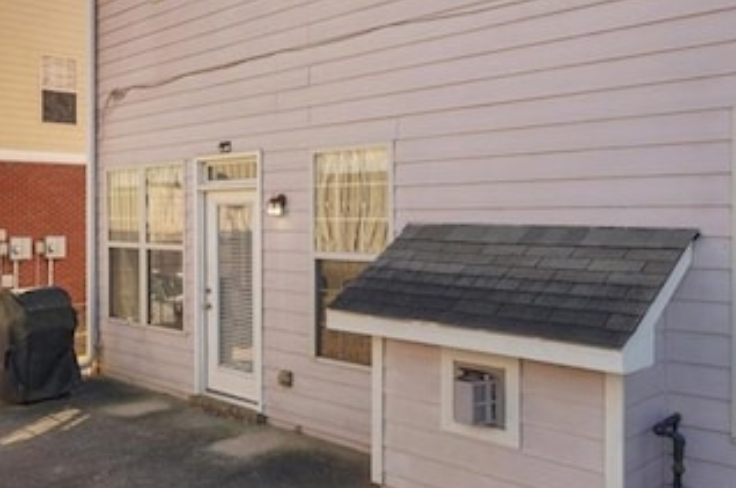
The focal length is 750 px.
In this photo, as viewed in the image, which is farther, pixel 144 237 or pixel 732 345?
pixel 144 237

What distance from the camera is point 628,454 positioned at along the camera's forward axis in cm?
388

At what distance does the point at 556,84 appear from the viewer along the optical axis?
4.60 metres

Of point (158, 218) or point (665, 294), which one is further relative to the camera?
point (158, 218)

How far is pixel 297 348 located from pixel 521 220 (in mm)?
2249

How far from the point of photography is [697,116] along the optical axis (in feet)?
13.5

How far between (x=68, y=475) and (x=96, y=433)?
36.9 inches

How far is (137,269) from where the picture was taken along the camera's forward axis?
7677 millimetres

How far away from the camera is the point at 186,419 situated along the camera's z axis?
21.3 ft

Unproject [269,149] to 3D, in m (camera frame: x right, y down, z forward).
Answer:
(-0.85, -0.81, 6.22)

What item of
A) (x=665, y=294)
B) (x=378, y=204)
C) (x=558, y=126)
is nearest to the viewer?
(x=665, y=294)

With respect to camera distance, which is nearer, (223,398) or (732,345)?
(732,345)

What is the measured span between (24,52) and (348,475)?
11803mm

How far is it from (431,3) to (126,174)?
4.11 metres

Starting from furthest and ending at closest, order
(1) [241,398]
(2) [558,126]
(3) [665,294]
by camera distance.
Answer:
1. (1) [241,398]
2. (2) [558,126]
3. (3) [665,294]

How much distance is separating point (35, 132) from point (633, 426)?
1288cm

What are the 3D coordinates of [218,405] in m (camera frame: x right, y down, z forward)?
(-1.38, 1.47, 6.76)

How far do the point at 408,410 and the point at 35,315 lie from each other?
4218mm

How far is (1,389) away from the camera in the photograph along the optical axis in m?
6.86

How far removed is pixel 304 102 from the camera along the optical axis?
5.95 m

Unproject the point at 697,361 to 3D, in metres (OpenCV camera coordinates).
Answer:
(1.69, 0.60, 4.17)

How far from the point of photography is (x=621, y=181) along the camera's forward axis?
440 cm

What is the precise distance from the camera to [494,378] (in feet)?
13.9
